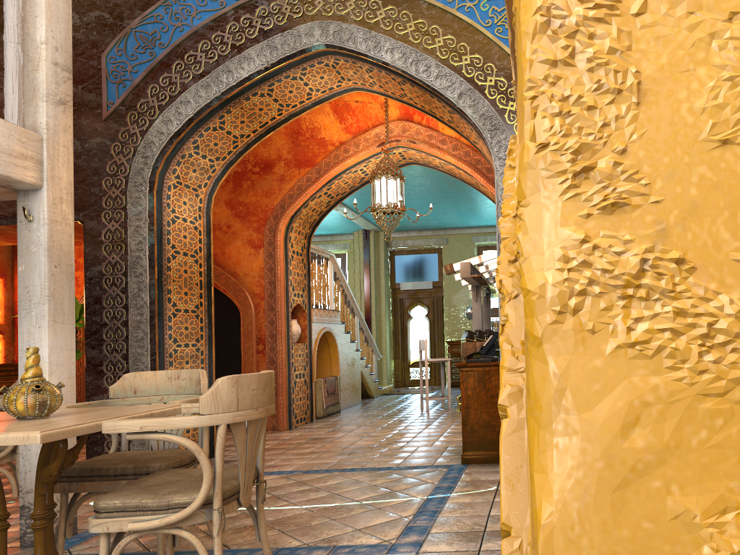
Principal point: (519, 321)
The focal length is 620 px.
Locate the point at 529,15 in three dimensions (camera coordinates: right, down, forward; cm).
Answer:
(0, -23, 46)

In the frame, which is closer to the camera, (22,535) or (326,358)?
(22,535)

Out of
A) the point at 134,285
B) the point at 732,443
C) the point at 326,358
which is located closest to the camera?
the point at 732,443

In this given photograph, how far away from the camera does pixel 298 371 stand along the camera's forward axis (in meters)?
10.1

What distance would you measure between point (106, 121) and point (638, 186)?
25.5 ft

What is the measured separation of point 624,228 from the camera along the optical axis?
450 mm

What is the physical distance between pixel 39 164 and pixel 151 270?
230cm

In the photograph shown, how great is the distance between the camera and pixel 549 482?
452 millimetres

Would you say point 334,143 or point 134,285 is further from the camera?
point 334,143

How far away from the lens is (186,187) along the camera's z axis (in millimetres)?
7000

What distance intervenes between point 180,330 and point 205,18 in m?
3.33

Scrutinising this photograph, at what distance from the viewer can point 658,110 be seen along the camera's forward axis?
45cm

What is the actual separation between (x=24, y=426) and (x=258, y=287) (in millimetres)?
7406

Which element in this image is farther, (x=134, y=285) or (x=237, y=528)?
(x=134, y=285)

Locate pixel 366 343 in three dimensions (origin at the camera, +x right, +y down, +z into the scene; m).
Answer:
(-3.55, 0.51, 14.36)

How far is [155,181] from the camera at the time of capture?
6.45 meters

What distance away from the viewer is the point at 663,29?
45 cm

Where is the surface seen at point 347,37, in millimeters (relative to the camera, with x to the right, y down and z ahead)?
(-1805, -2907, 6308)

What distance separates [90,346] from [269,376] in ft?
15.5

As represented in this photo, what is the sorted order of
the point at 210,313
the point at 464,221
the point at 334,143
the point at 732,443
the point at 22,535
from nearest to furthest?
1. the point at 732,443
2. the point at 22,535
3. the point at 210,313
4. the point at 334,143
5. the point at 464,221

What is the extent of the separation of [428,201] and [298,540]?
10641 millimetres

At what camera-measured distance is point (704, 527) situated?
17.3 inches

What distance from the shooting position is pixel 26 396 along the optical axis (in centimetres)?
280
